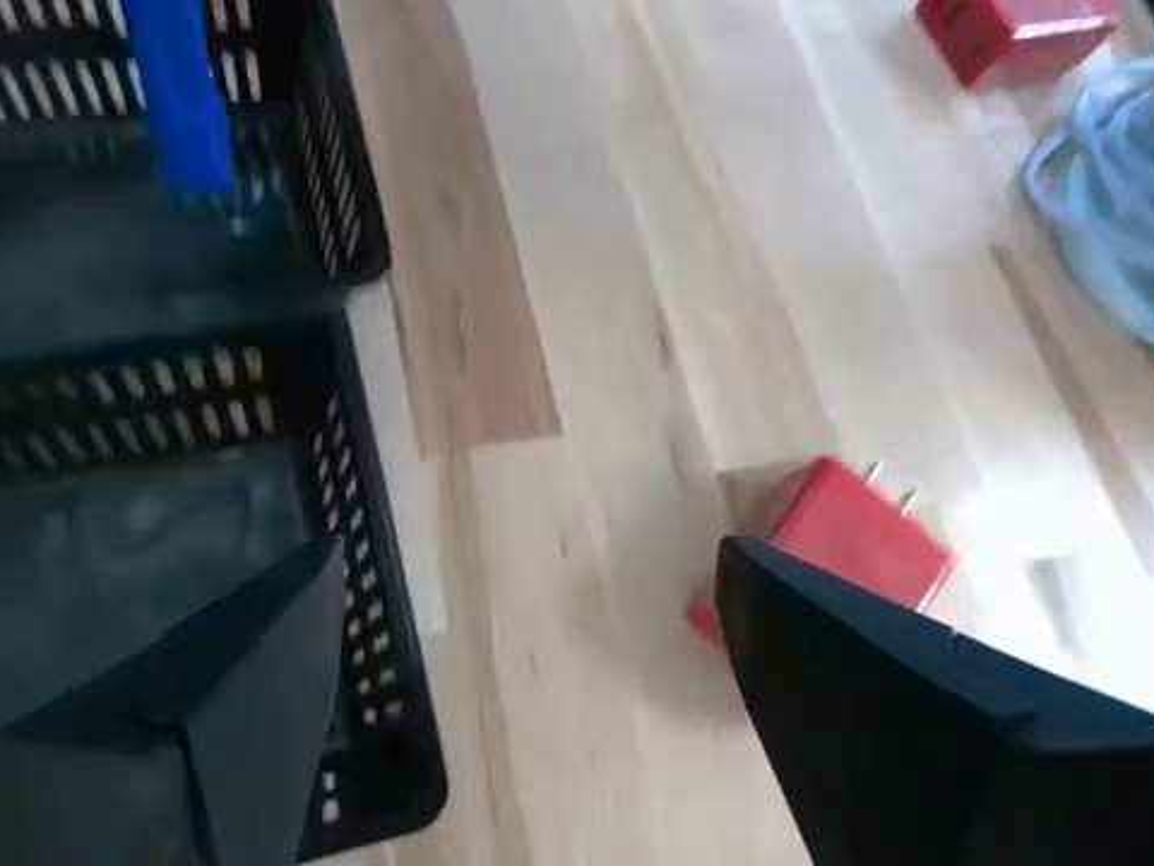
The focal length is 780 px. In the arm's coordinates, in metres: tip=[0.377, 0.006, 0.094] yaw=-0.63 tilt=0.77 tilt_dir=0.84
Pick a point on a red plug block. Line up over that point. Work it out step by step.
Red plug block: pixel (1010, 39)
Spot straight below the gripper: (474, 662)
Gap right in the picture ~ 0.197 m
Gap up in the picture ~ 0.223 m
Picture right, in the arm's axes = (cos(yaw), sin(yaw)) = (cos(-0.63), sin(-0.63)) = (0.808, -0.589)
Picture up, in the arm's axes = (-sin(yaw), cos(yaw)) = (0.589, 0.808)
Move = gap right * picture right + gap up * picture up = 0.197 * (0.808, -0.589) + 0.223 * (0.589, 0.808) = (0.291, 0.064) m
Target = tip + move = (0.377, 0.006) + (0.291, 0.064) = (0.668, 0.070) m
Distance to move = sqrt(0.291**2 + 0.064**2) = 0.298 m
Already lined up (within 0.02 m)? 0.298 >= 0.02, so no
